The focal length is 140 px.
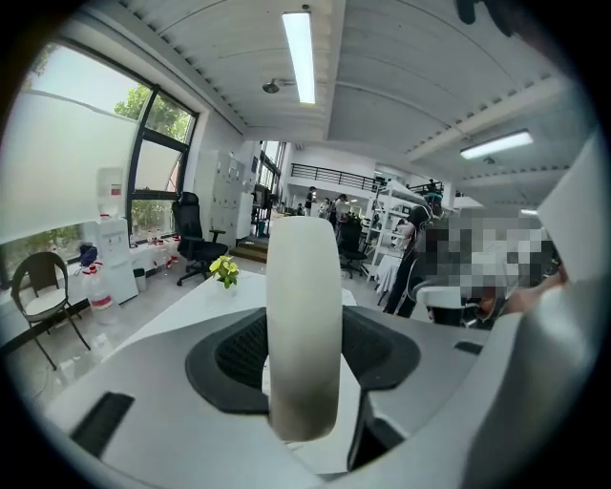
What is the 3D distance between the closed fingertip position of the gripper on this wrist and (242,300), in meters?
0.507

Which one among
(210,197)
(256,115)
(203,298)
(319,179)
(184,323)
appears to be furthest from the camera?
(319,179)

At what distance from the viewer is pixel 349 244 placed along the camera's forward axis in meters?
2.974

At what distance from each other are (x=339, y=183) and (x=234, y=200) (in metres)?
3.350

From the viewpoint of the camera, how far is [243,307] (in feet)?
1.577

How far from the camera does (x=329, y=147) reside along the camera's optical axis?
2.833 metres

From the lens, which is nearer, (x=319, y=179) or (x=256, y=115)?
(x=256, y=115)

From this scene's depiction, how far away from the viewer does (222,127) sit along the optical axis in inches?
82.34

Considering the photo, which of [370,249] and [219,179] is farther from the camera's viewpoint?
[370,249]

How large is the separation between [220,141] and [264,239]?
237.6 centimetres

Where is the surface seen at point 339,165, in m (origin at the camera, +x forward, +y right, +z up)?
(4.366, 1.171, 2.493)

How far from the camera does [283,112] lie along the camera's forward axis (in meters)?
2.127

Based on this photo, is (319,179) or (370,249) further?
(319,179)

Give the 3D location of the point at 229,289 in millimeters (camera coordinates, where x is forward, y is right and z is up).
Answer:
(535, -303, -199)

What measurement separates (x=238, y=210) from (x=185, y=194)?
51.21 inches

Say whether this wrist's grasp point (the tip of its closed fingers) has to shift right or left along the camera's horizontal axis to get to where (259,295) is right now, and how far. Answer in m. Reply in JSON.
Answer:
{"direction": "left", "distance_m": 0.196}

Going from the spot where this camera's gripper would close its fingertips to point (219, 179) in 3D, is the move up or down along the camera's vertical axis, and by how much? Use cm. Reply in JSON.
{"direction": "up", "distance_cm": 102.7}

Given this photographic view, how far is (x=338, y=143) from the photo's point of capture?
268.6 centimetres

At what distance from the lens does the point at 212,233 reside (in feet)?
6.733

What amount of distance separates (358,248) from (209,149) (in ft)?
11.488

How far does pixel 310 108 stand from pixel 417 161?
2598 millimetres

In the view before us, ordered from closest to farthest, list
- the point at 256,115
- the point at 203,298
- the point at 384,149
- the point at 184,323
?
the point at 184,323 → the point at 203,298 → the point at 256,115 → the point at 384,149

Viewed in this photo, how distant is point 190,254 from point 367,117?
3222mm

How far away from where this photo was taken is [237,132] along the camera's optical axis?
2.549m

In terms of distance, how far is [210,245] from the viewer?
5.827 ft

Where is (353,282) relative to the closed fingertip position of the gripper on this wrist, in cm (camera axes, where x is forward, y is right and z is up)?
(243.3, 91.8, -71.0)

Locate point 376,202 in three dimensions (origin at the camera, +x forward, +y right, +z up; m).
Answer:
(2.881, 1.578, 0.831)
